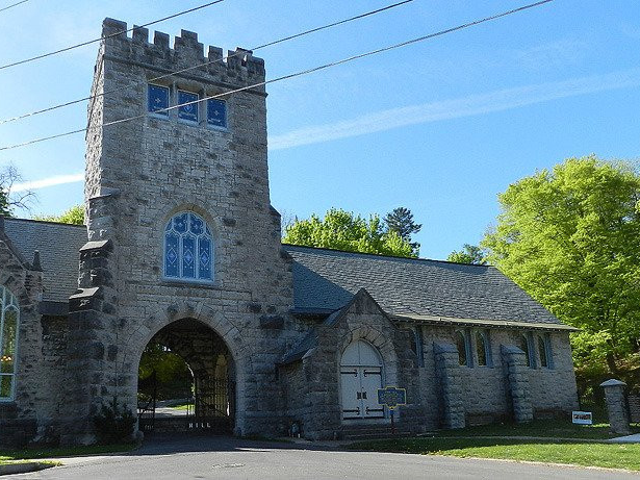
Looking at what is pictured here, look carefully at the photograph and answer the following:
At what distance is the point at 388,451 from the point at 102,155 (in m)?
12.3

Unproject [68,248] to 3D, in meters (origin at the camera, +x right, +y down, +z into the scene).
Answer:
(-8.45, 0.28, 22.52)

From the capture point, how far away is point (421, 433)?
21463 mm

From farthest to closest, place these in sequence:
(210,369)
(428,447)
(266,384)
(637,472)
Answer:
(210,369)
(266,384)
(428,447)
(637,472)

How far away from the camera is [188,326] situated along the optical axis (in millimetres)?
25246

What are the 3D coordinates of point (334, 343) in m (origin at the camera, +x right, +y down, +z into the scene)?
(0.44, 3.17, 20.78)

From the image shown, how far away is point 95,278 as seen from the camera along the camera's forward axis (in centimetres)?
1937

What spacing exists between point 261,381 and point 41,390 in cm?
670

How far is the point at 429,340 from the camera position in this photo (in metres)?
25.8

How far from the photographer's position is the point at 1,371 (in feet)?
60.7

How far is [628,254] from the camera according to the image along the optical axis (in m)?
37.5

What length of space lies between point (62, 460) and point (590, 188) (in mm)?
33003

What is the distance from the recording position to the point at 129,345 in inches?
782

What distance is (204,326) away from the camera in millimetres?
25181

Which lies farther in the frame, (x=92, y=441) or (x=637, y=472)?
(x=92, y=441)

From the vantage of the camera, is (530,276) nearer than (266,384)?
No

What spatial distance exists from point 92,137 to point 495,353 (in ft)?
57.6

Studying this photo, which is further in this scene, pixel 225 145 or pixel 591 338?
pixel 591 338

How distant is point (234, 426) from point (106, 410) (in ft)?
15.9

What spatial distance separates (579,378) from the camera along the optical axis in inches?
1556

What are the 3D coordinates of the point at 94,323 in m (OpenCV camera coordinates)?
(-6.32, 2.33, 18.79)

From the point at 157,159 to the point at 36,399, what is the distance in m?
8.21

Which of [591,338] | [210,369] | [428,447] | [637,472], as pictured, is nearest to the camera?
[637,472]
